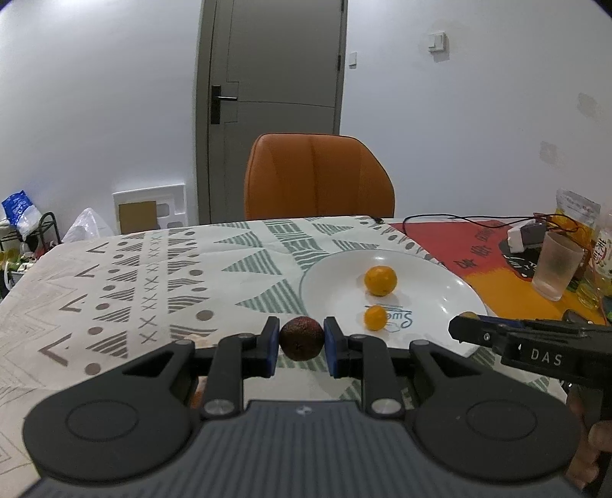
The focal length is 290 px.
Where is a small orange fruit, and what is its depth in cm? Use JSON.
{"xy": [381, 279], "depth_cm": 32.2}
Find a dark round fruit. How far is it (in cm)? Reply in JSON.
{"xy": [302, 338], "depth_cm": 12.6}
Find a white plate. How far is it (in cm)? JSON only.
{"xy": [428, 296], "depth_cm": 32.8}
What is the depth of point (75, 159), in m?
1.210
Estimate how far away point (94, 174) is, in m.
1.299
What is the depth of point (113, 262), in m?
0.369
